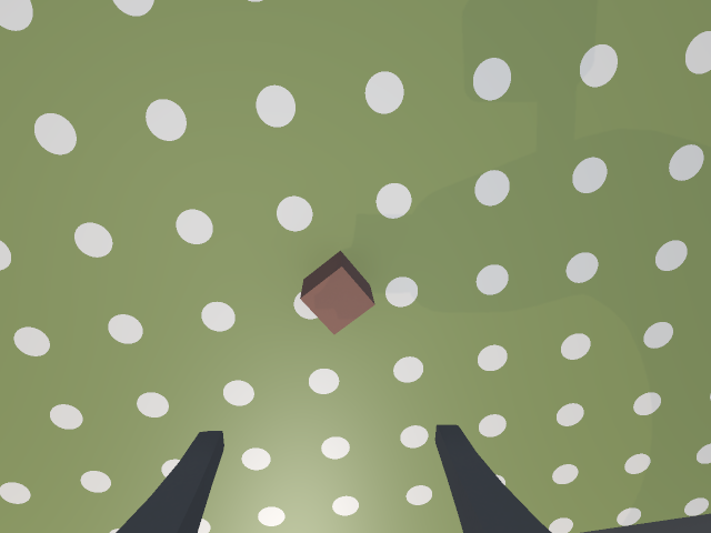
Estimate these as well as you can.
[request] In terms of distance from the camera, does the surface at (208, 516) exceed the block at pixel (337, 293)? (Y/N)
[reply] Y
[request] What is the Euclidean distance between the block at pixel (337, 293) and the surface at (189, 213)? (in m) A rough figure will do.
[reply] 0.08m or so.
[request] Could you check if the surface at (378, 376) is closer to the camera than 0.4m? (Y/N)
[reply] Y
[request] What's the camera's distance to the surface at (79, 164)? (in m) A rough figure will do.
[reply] Somewhere near 0.16m.
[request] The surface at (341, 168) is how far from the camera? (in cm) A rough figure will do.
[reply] Estimated at 17cm.
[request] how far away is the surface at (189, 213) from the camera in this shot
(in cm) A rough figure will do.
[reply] About 17cm from the camera.
